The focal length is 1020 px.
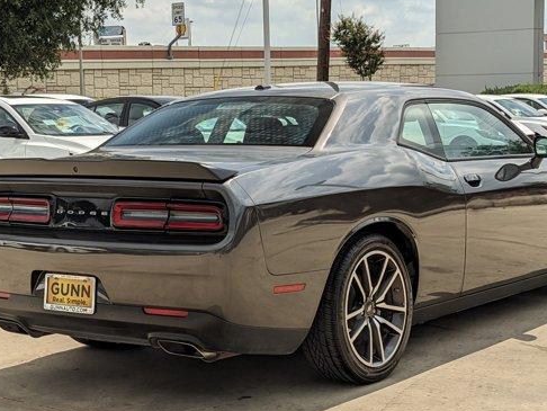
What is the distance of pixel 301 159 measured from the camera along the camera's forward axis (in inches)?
191

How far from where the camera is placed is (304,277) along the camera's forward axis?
15.1 ft

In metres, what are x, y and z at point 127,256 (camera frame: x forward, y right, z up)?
(4.46, -0.63, -0.22)

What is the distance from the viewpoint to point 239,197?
4.36 meters

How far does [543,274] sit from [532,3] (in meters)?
24.0

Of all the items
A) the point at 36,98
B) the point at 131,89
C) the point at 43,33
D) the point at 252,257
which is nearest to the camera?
the point at 252,257

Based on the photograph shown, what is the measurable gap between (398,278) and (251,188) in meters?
1.13

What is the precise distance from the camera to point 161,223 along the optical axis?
4480mm

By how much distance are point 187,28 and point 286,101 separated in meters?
47.8

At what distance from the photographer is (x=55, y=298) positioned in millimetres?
4730

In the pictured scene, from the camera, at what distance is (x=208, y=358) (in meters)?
4.54

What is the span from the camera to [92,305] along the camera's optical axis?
4600mm

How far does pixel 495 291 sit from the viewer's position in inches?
237

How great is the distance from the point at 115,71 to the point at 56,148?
1510 inches

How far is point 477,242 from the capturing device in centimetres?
572

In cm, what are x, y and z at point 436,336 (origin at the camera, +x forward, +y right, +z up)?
(608, 97, -78)

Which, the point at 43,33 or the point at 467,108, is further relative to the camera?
the point at 43,33

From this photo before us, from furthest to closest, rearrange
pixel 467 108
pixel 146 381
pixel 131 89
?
pixel 131 89 > pixel 467 108 > pixel 146 381

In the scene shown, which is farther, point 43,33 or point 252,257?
point 43,33

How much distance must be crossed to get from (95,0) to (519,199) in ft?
87.6

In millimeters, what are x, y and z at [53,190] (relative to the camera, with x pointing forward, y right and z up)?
(4818, -1031, 68)

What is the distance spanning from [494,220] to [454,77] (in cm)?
2576
